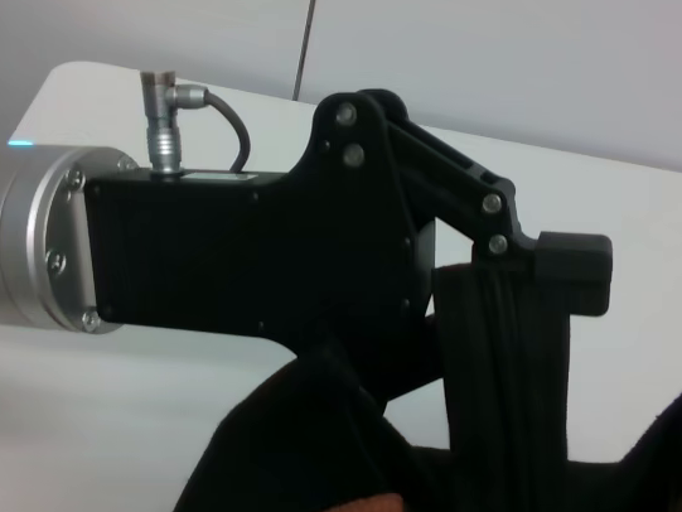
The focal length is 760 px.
Which of pixel 470,76 and pixel 81,479 is the camera farther from? Return JSON. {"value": "pixel 470,76"}
How far away does pixel 149,508 sit from the point where this was shot? Report lengths in cm. Return JSON. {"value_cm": 32.1}
What's the z-distance of pixel 260,30 from the camera? Report lengths in cm. Return JSON. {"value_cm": 58.7}
What's the spatial distance between pixel 69,300 and pixel 194,400? Report lengths in cm. Return JSON. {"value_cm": 17.0}
How far is pixel 470,76 located from pixel 499,5? Report lengths in cm. Return JSON. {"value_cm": 5.8}
Can you tell how far pixel 499,5 is from the camera? Report lengths in cm. Return JSON. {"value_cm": 57.5}
Pixel 69,300: more than 10 cm from the lens or not? Return JSON. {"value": true}
